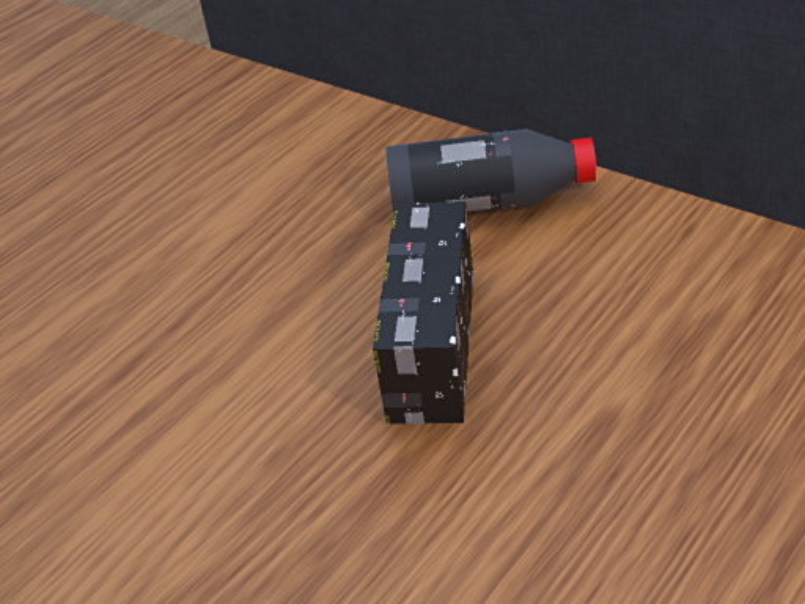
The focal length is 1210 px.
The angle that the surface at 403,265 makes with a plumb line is 90°.
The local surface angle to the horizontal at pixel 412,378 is 90°.
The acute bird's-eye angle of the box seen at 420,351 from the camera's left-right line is 85°.
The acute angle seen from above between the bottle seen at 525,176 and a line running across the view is 3°.
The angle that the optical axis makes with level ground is 40°.
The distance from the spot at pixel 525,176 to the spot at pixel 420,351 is 20.0 centimeters.
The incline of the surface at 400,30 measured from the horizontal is 90°.
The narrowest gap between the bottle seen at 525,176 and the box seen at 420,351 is 4.5 centimeters.
